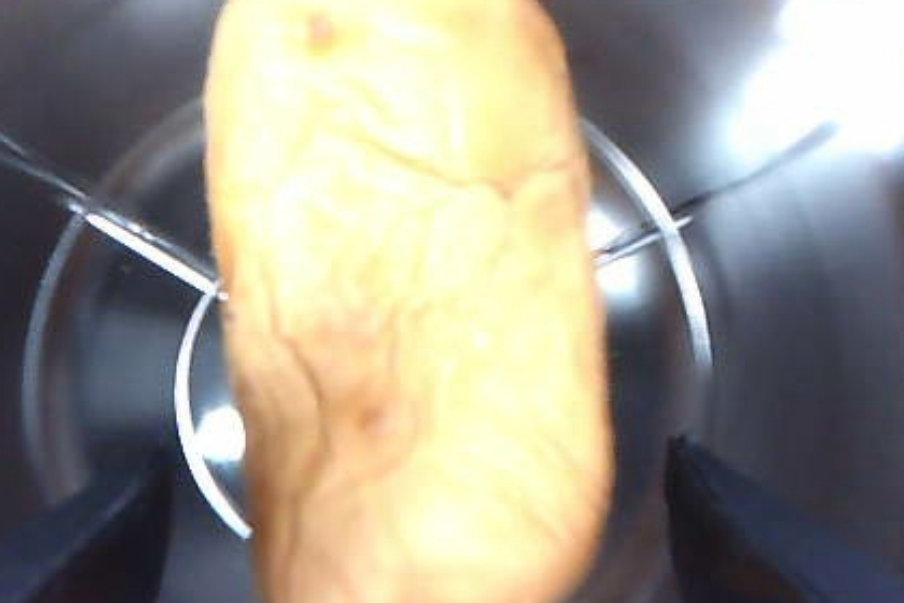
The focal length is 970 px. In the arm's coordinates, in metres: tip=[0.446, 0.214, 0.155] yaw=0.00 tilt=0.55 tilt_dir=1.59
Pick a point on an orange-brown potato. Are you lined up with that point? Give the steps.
Orange-brown potato: at (405, 298)
Where the gripper would land: (425, 475)
Offset right in the picture ≈ -0.002 m
Offset up in the picture ≈ 0.020 m
Picture right, in the arm's axes = (cos(yaw), sin(yaw)) = (cos(0.00), sin(0.00)) = (1.000, 0.000)
Picture up, in the arm's axes = (-sin(yaw), cos(yaw)) = (0.000, 1.000)
Move = offset right × picture right + offset up × picture up = -0.002 × (1.000, 0.000) + 0.020 × (0.000, 1.000) = (-0.002, 0.020) m
New position = tip + move = (0.446, 0.214) + (-0.002, 0.020) = (0.444, 0.234) m
Distance to move = √((-0.002)² + 0.020²) = 0.02010 m
Lined up (within 0.02 m)? 0.02010 ≥ 0.02, so no
